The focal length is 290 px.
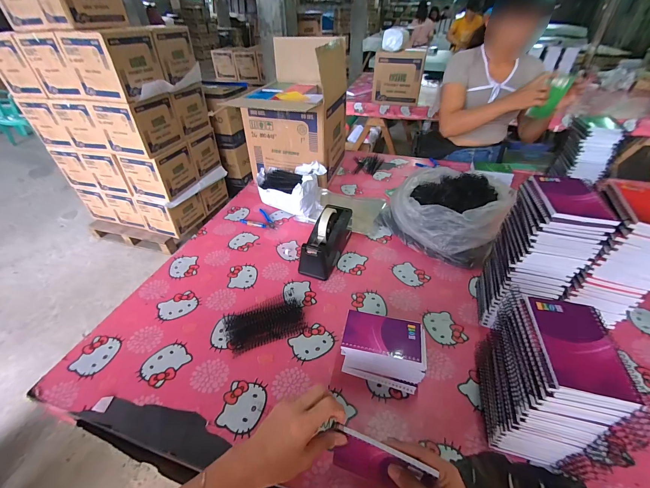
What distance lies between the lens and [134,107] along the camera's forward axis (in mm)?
1635

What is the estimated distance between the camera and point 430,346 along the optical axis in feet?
1.890

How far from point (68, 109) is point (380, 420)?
2.390 m

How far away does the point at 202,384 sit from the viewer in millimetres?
517

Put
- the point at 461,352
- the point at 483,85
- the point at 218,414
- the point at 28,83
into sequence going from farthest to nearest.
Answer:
the point at 28,83 → the point at 483,85 → the point at 461,352 → the point at 218,414

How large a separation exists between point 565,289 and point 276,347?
528 mm

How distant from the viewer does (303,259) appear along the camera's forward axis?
69.6 centimetres

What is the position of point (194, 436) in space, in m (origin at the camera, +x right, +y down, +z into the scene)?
(-0.204, 0.300, 0.454)

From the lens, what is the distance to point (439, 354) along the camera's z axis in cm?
56.3

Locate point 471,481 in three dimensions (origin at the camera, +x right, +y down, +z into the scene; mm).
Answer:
(207, 336, 411)

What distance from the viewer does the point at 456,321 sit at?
0.616 meters

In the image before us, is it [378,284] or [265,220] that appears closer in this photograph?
[378,284]

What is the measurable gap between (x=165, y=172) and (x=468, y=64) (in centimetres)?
181.4

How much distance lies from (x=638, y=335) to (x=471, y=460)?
1.566 ft

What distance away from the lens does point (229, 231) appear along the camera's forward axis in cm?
87.4

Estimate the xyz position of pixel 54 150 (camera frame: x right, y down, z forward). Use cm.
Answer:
(-192.4, -66.5, 207.1)

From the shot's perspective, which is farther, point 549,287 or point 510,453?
point 549,287

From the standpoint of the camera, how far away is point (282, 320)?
24.37 inches

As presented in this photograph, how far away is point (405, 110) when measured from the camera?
2.091 m

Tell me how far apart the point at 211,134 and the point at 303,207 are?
71.40 inches

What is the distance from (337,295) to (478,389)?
321 millimetres

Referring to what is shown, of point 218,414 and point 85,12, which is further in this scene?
point 85,12

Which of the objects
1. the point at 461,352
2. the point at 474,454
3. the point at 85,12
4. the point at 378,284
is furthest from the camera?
the point at 85,12
